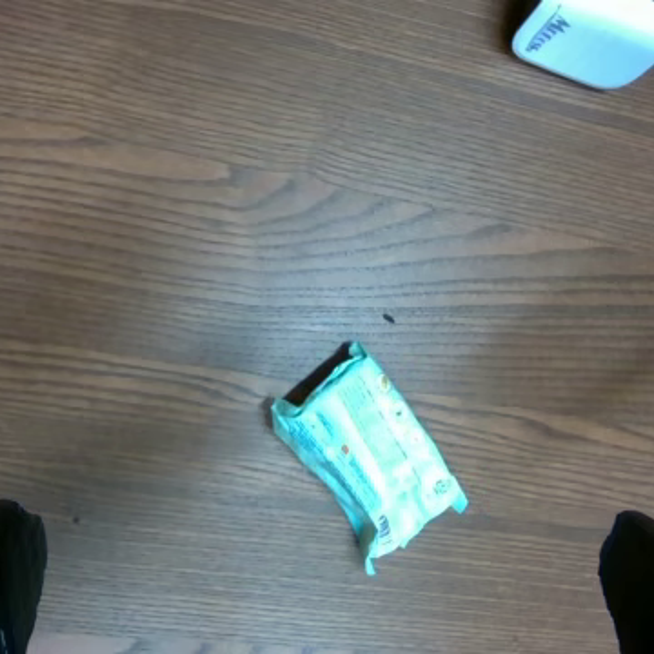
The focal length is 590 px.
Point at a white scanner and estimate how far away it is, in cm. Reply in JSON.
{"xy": [596, 42], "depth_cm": 35.8}
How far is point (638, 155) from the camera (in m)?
0.411
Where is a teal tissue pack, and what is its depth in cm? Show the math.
Position in the image: (346, 424)
Edge pixels: (323, 482), (417, 420)
Size in the image = √((417 - 323)² + (482 - 420)²) = 113 px
Physical size ≈ 6.6 cm
Depth = focal length × physical size / size in the image = 590 × 6.6 / 113 = 34.5 cm
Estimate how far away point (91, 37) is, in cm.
34.0
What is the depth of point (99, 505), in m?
0.338
